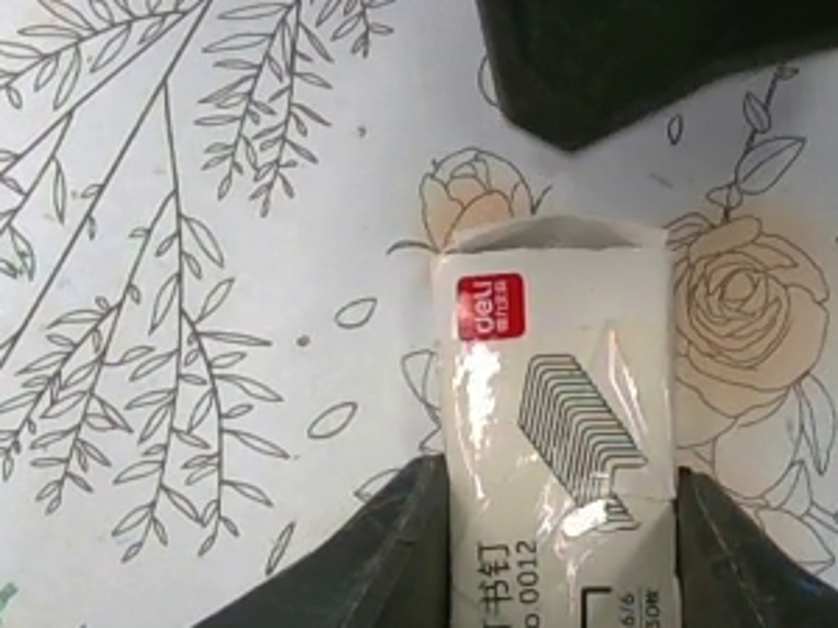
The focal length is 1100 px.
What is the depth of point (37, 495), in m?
0.150
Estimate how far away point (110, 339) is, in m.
0.153
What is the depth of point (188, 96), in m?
0.157
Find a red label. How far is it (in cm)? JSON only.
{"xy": [490, 302], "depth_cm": 13.7}
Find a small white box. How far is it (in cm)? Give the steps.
Location: (551, 302)
Edges: (448, 459), (674, 447)
Span in the image = √((674 − 448)² + (459 − 447)²) = 226 px
Real span ≈ 2.8 cm
Depth = focal length × real span ÷ span in the image = 1100 × 2.8 ÷ 226 = 13.6 cm
